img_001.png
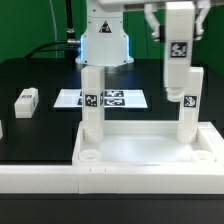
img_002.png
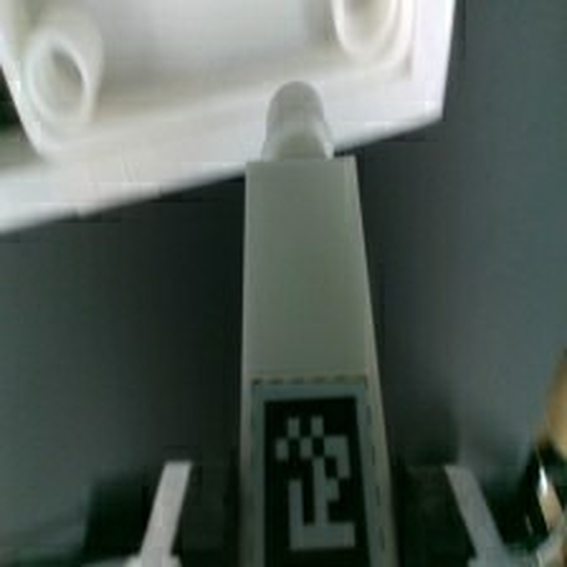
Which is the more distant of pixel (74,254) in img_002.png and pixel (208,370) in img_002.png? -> Pixel (208,370) in img_002.png lies farther out.
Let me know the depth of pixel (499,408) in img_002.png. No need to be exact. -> It's about 42 cm away.
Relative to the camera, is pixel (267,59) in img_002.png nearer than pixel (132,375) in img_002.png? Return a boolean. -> True
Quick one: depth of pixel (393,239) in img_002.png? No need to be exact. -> Around 32 cm.
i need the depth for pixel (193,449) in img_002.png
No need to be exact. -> Approximately 41 cm.
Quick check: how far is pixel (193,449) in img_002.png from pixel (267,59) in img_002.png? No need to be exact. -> Straight line: 25 cm.
